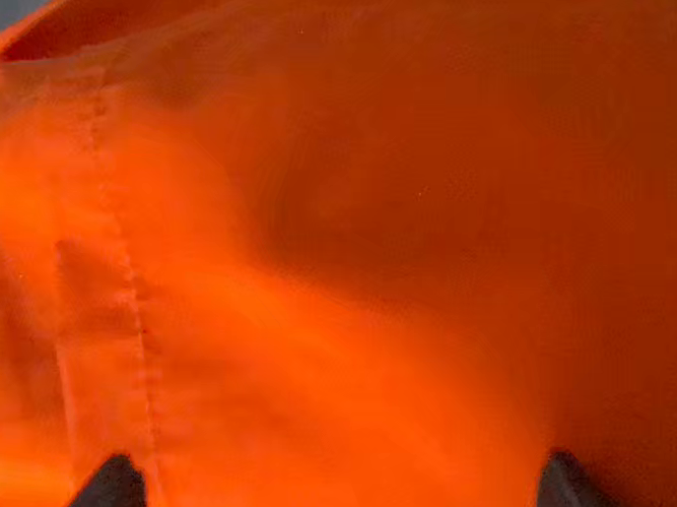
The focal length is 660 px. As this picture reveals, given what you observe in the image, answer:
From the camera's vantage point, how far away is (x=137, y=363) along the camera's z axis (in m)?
0.134

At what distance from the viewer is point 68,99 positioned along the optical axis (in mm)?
143

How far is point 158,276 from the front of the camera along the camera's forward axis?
0.439ft

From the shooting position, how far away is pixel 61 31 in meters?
0.174

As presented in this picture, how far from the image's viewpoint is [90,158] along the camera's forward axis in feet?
0.454

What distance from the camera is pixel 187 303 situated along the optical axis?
0.132m

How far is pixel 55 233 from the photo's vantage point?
14.3cm

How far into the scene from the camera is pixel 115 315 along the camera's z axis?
13.6cm

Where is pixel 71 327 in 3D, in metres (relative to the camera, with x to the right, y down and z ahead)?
(-0.054, 0.013, 0.138)

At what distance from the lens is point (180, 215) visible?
0.130 meters

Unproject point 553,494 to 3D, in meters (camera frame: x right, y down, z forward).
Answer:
(0.029, 0.029, 0.097)
